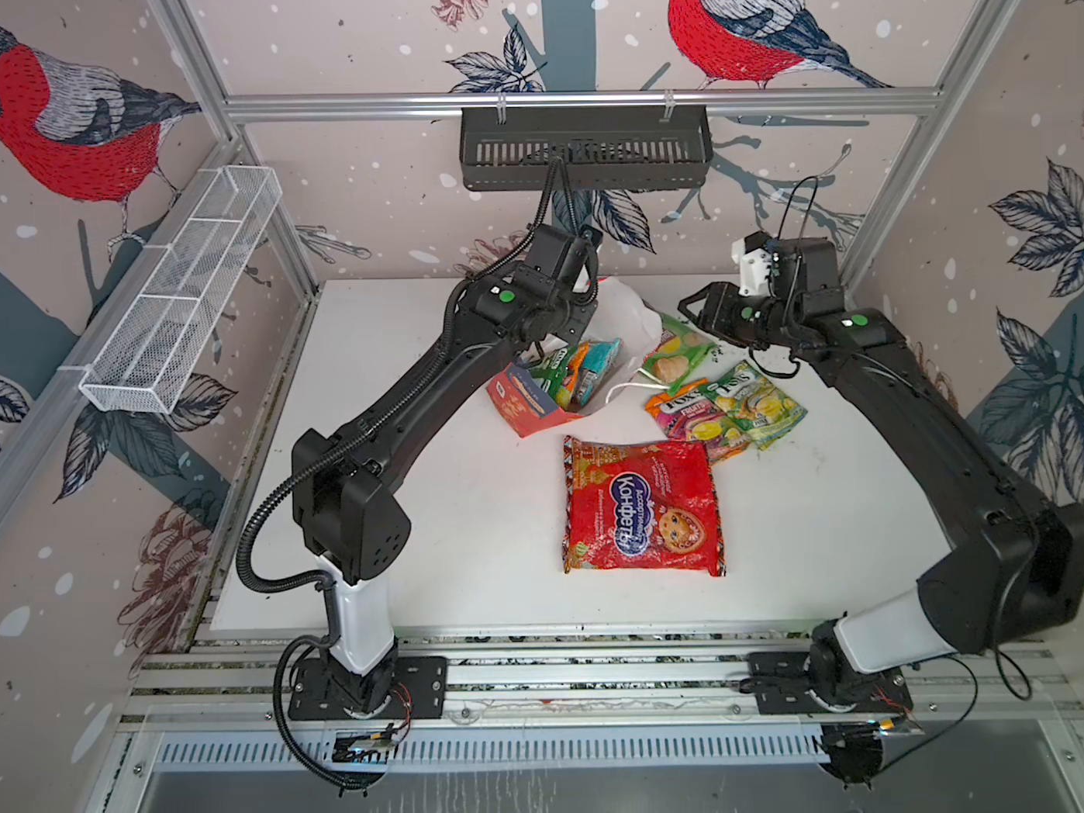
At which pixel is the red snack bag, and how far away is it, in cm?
(647, 504), 85.3 cm
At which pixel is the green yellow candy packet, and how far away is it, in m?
(752, 398), 0.990 m
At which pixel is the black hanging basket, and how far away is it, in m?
(592, 145), 1.078 m
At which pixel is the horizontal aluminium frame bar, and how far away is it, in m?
(235, 105), 0.943 m
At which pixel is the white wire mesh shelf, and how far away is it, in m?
(144, 359), 0.718 m
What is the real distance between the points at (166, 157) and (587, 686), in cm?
96.8
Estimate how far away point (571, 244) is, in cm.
62.1
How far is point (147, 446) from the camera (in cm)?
80.0
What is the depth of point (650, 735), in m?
0.720
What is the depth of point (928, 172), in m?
1.020
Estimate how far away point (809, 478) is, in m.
0.955
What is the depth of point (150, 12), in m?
0.807
